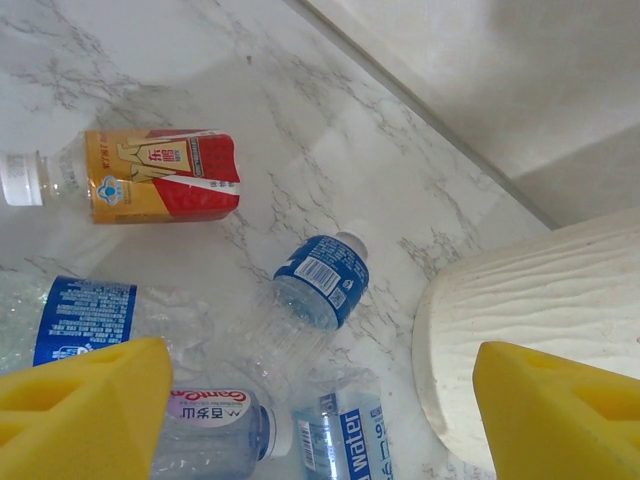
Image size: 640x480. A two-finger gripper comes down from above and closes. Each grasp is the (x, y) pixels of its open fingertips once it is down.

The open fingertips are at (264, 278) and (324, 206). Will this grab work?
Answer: No

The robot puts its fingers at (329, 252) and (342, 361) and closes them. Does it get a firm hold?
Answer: No

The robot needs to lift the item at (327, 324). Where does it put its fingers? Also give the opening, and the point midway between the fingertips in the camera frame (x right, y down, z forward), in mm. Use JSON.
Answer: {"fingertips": [[302, 228], [341, 335]], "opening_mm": 89, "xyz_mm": [2, 34, 308]}

